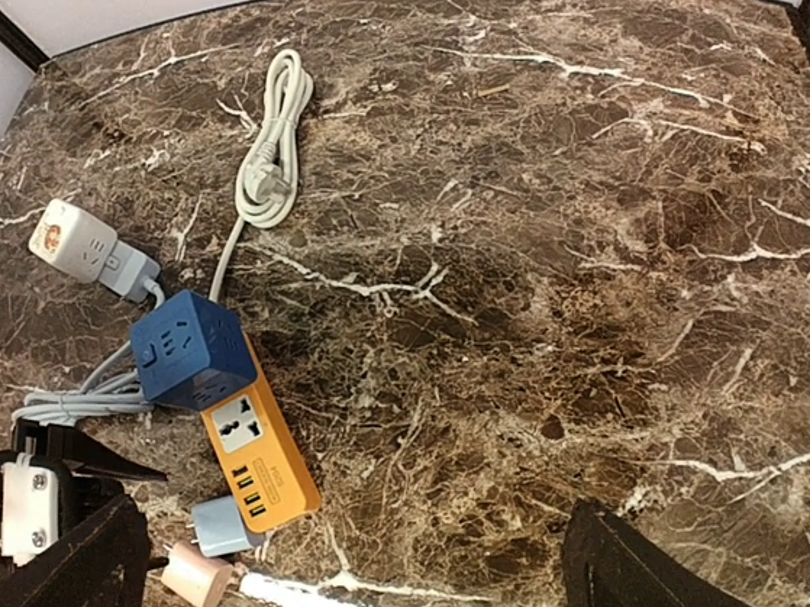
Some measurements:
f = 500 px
If the photo were flipped vertically, which side would the white adapter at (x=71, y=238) be on, left or right?
A: left
B: right
A
From the camera's view, which side of the gripper, left or right, is opposite the side the orange power strip is on?
A: left
B: right
B
Going from the top of the image toward the bottom, which do you get to later: the blue cube socket or the white adapter?
A: the white adapter
B: the blue cube socket
B
When shrinking the frame from the left edge only, which survives the crop longest, the white adapter or the blue cube socket?
A: the blue cube socket
B: the white adapter
A
Moving your eyes downward from the top of the picture, which do you hit first: the white adapter or the blue cube socket?
A: the blue cube socket
B: the white adapter
B
If a conveyor moved the orange power strip sideways until it reached the gripper, would it carry the orange power strip right or left in the camera image?
A: left
B: right
B
